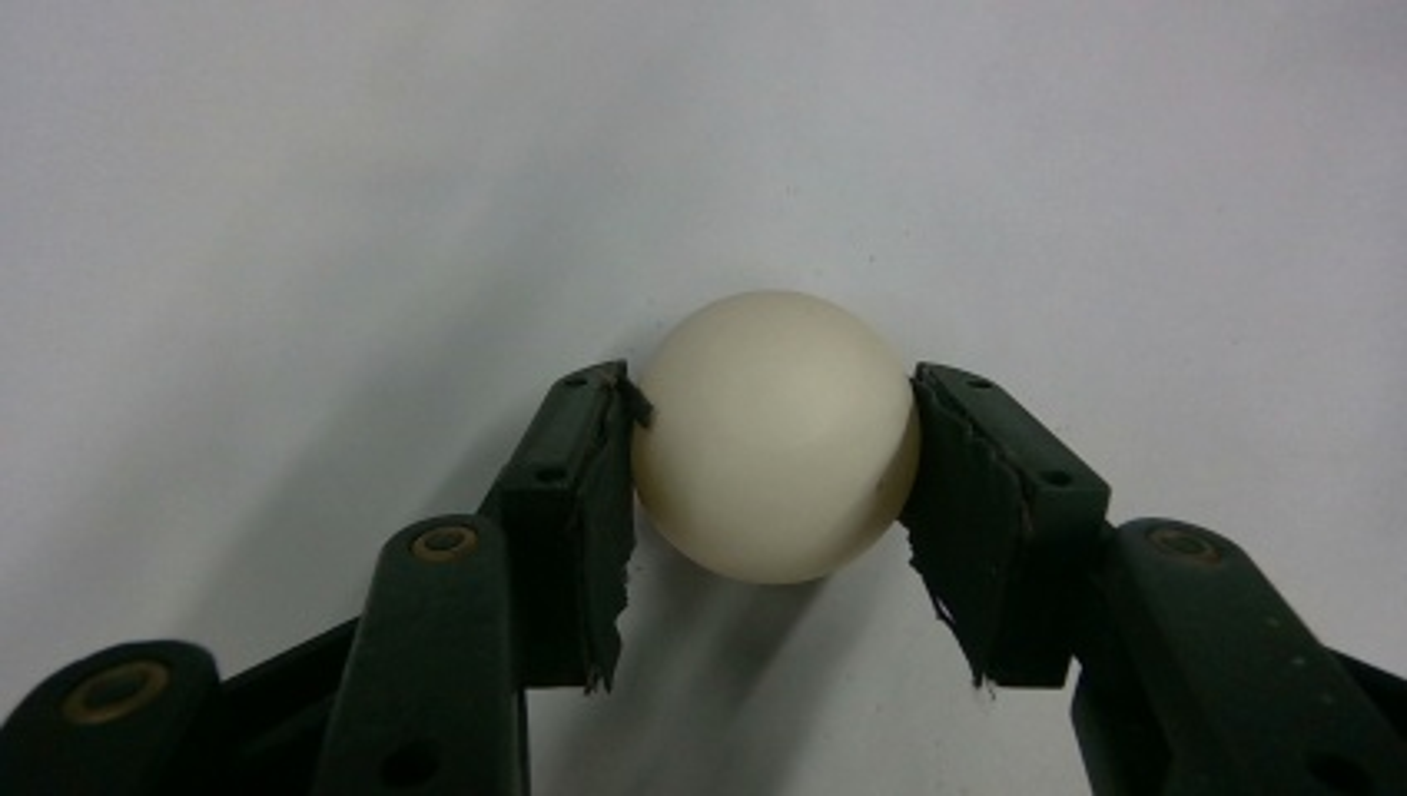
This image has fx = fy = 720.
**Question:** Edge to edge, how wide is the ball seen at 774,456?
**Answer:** Something like 3.3cm.

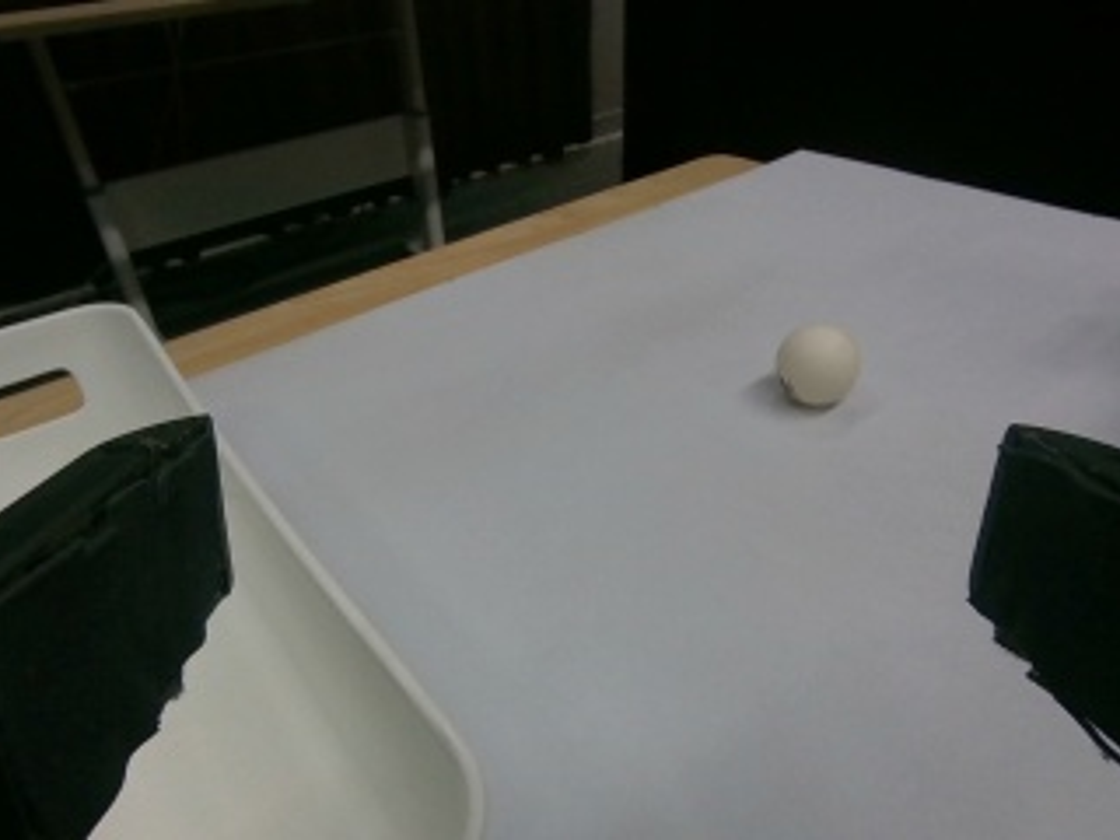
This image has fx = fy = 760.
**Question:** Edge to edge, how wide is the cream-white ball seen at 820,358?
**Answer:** Something like 3.7cm.

